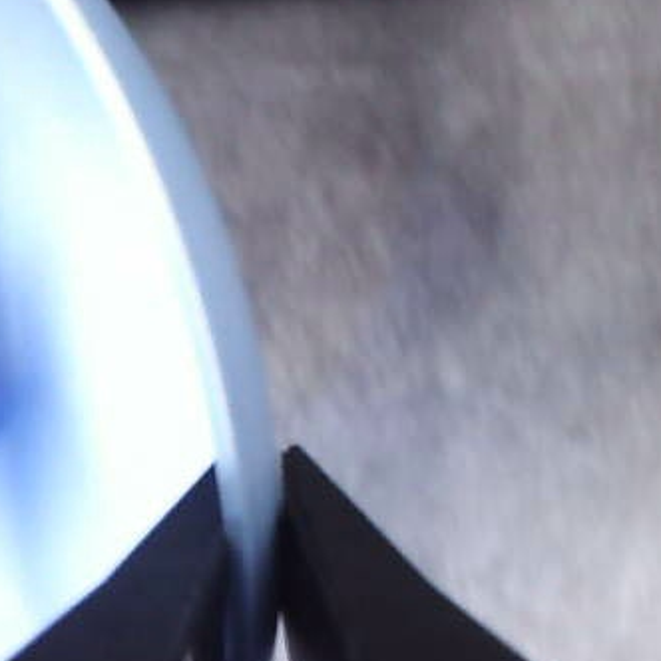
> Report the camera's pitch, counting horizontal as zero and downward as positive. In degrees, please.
55 deg
